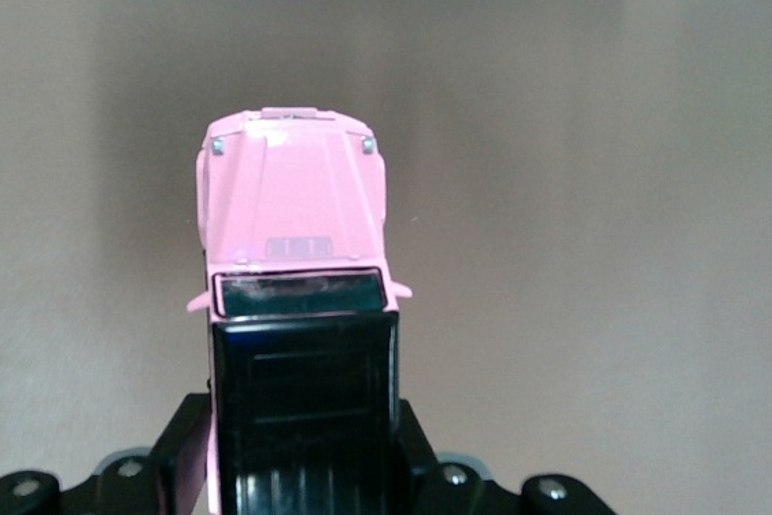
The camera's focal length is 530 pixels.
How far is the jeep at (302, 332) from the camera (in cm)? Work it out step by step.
Actual size ≈ 4.6 cm
Endpoints: (209, 332), (396, 332)
Apparent size = 396 − 209 = 187 px
Depth = focal length × actual size / apparent size = 530 × 4.6 / 187 = 13.0 cm
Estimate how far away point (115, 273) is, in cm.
24.7
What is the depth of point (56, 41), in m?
0.23
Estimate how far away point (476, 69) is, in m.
0.30
